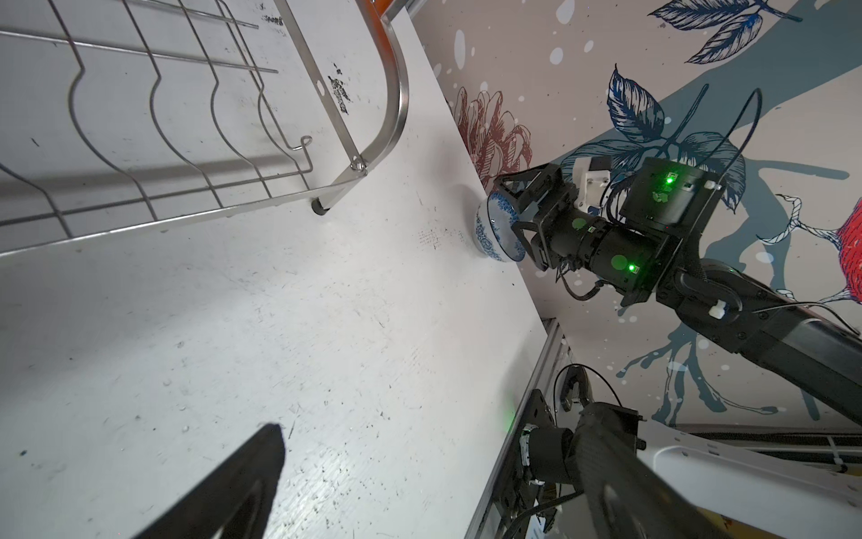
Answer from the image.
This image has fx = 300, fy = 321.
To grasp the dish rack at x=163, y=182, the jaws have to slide left.
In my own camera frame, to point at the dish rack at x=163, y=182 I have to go up.
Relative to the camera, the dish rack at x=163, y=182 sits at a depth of 21 cm.
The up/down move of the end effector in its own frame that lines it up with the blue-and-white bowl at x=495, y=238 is 9 cm down.
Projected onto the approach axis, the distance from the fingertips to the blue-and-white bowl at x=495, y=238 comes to 37 cm.
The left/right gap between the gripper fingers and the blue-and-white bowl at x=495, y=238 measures 11 cm to the right.
